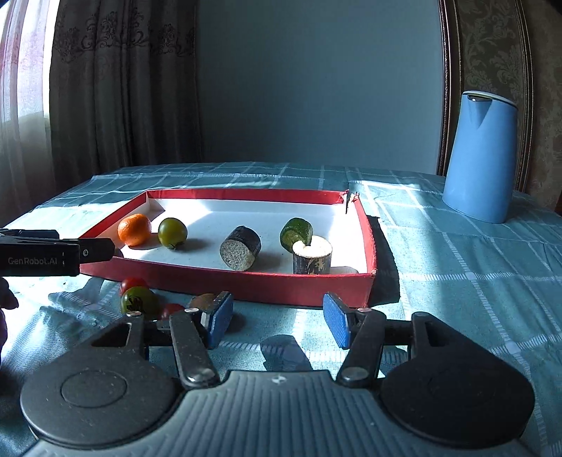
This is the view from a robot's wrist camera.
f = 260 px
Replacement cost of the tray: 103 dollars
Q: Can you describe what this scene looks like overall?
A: A red-rimmed tray with a white inside sits on a table covered with a blue and white cloth, holding several small round and cylindrical items. More small round items lie in front of it, and a tall blue jug stands to the right. Black gripper parts show at the bottom and left, and there are dark curtains at the back.
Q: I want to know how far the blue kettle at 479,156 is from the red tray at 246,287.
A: 0.433 metres
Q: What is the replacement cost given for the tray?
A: The replacement cost given for the tray is 103 dollars.
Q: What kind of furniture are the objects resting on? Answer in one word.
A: Table
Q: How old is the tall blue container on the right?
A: The photo doesn't show how old it is, so I can't tell.
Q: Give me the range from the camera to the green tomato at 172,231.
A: 0.272 metres
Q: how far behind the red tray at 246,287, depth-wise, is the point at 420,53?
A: 0.558 metres
